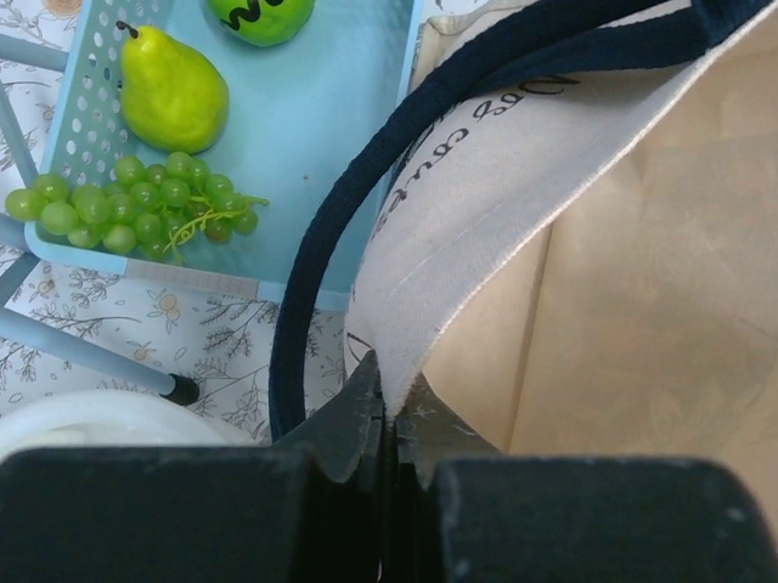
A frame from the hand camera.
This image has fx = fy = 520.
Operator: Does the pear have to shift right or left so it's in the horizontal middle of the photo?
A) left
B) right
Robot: B
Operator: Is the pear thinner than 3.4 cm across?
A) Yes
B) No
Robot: B
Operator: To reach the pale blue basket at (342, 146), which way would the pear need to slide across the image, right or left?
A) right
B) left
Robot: A
